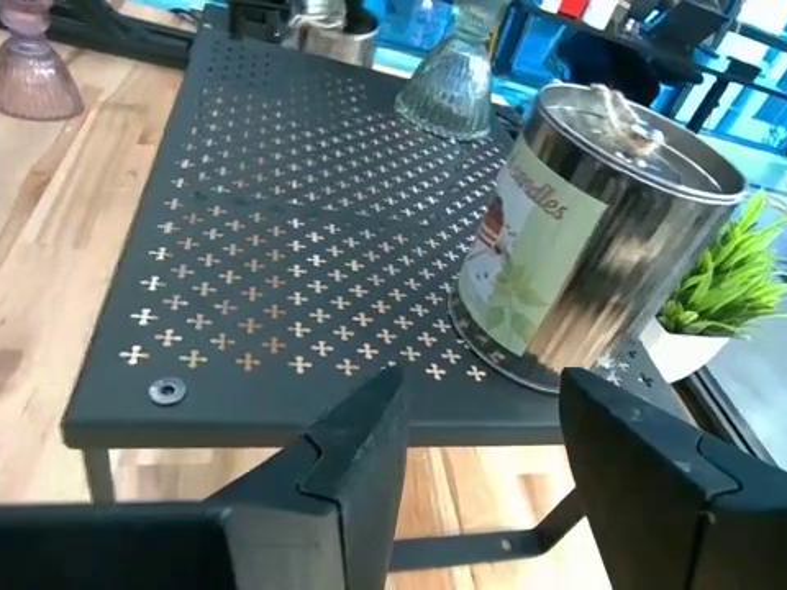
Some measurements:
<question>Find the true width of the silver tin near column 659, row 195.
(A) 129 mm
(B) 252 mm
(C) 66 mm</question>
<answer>C</answer>
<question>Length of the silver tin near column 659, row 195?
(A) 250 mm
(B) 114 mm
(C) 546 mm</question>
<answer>B</answer>
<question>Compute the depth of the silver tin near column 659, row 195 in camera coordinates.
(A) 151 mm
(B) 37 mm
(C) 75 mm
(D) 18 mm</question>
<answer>A</answer>
